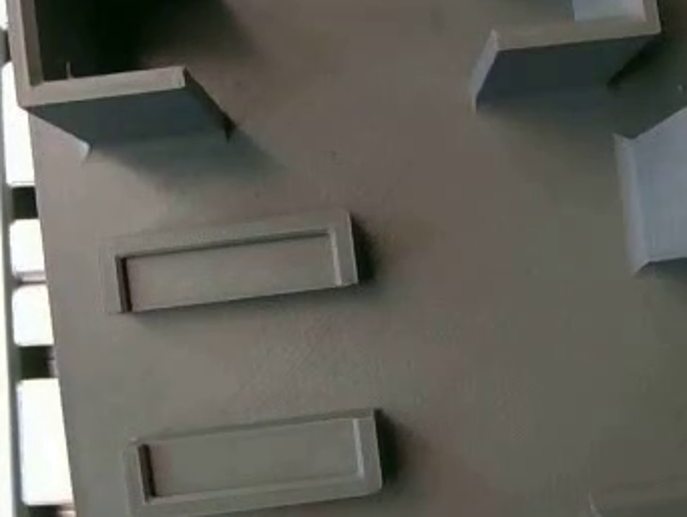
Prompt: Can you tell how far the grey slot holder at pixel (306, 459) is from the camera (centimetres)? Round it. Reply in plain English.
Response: The camera is 18 centimeters from the grey slot holder at pixel (306, 459).

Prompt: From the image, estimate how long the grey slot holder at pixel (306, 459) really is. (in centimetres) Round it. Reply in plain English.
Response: It's about 6 centimeters long.

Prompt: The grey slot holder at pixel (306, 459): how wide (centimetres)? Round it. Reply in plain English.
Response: 2 centimeters or so.

